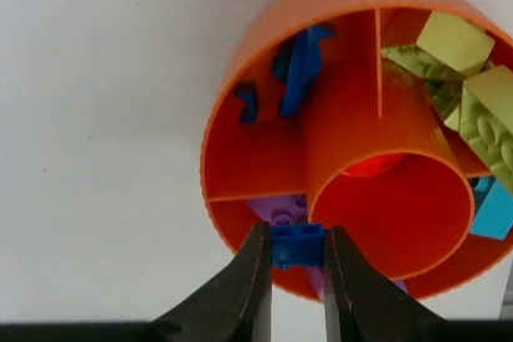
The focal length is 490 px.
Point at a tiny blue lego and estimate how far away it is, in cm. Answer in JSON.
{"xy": [297, 245], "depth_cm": 13.3}
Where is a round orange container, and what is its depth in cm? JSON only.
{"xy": [380, 171], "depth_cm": 25.4}
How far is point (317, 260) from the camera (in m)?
0.135
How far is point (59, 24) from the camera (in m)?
0.257
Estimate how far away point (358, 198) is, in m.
0.243
